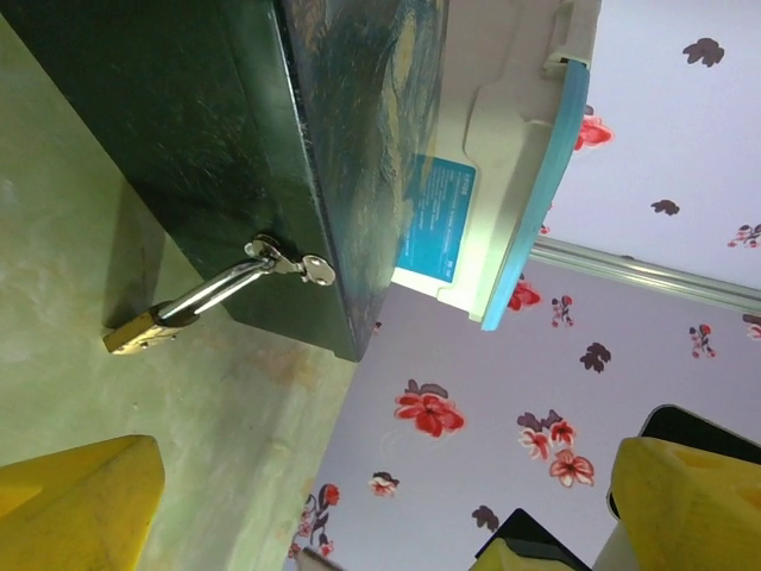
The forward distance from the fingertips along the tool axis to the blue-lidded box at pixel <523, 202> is 0.311m.
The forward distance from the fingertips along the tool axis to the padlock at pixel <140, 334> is 0.079m.
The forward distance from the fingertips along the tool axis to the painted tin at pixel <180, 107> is 0.068m.
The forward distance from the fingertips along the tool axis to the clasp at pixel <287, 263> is 0.098m.
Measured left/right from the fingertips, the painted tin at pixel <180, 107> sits 0.059m to the left.
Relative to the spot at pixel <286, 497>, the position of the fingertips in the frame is higher.
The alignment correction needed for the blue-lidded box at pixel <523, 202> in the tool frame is 0.114m to the right and 0.059m down.
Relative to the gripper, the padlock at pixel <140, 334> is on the left.
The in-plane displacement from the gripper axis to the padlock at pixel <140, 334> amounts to 0.097m to the left and 0.033m down.
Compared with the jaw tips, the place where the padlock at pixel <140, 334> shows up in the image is higher.
